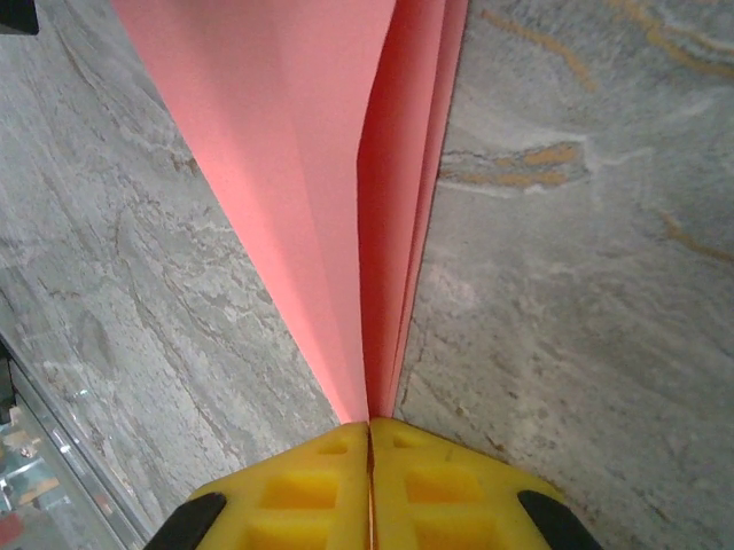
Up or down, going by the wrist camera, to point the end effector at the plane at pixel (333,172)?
up
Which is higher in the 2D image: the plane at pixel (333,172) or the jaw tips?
the plane at pixel (333,172)
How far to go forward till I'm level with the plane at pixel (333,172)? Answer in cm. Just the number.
1.4
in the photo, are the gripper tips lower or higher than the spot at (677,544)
higher
